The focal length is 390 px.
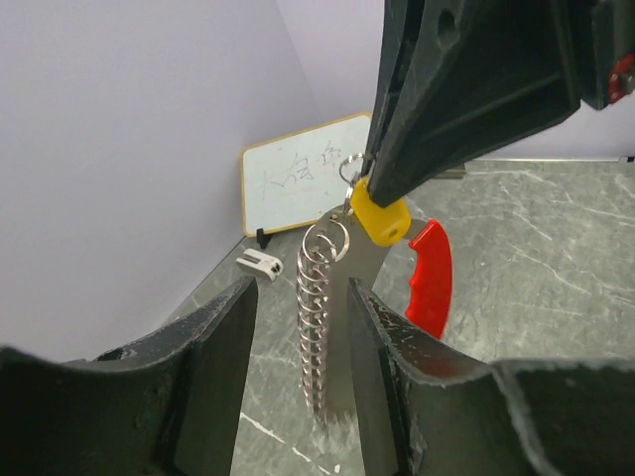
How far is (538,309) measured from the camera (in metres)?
0.469

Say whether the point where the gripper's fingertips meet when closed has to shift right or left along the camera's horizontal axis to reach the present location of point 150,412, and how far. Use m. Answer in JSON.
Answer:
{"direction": "left", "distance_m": 0.026}

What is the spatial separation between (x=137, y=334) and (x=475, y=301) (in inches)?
23.87

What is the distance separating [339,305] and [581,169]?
615 millimetres

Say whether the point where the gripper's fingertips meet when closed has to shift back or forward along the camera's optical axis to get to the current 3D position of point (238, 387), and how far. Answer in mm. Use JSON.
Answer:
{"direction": "back", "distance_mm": 36}

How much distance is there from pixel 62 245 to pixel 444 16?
2.233 ft

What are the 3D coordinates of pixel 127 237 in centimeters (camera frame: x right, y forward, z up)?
(-33.8, 69.1, 0.6)

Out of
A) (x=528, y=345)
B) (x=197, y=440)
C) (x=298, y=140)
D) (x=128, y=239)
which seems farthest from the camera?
(x=298, y=140)

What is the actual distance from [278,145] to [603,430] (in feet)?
2.734

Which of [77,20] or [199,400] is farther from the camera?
[77,20]

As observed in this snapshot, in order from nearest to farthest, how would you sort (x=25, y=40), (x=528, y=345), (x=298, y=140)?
(x=528, y=345)
(x=25, y=40)
(x=298, y=140)

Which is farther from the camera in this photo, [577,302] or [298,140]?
[298,140]

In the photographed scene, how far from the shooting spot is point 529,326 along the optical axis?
18.00 inches

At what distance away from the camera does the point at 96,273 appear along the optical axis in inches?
26.09

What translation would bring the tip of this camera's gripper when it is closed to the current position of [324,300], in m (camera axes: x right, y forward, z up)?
(0.003, 0.037, -0.010)

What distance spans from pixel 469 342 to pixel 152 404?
0.477 meters

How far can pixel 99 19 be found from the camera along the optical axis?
598mm

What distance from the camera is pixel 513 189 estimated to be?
64.2cm

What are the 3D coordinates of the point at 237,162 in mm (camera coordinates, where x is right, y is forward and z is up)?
(-170, 837, 169)

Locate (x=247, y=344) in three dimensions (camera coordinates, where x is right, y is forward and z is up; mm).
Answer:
(-22, 125, -33)

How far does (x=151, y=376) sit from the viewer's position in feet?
0.199

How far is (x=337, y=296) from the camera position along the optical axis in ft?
0.613

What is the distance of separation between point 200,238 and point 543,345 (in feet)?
2.069

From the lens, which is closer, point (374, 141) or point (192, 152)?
point (374, 141)

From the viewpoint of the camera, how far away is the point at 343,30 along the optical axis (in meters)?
0.783

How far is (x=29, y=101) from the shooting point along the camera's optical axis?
0.553 metres

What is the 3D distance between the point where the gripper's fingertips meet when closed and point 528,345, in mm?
393
